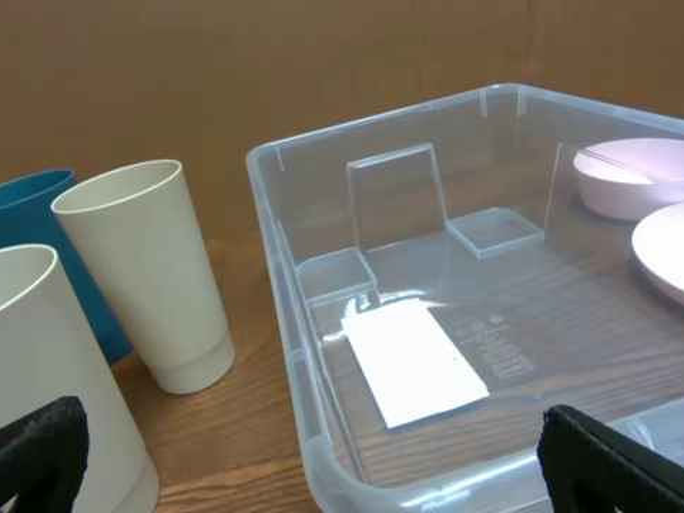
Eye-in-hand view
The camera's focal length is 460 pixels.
Question: Along the viewing direction, how far away is the spot at (339, 100)?
Answer: 563 mm

Question: From this vantage point, how far off is the spot at (321, 117)?
Answer: 567 mm

Question: Give me the depth of the spot at (526, 118).
Answer: 417 mm

Question: How far away from the viewer does the spot at (16, 448) sit?
Answer: 70 mm

Question: What depth would a depth sensor at the camera report for the spot at (191, 40)?
Answer: 498 mm

Question: Tell me the distance from the viewpoint to the spot at (441, 386).
Answer: 307 mm

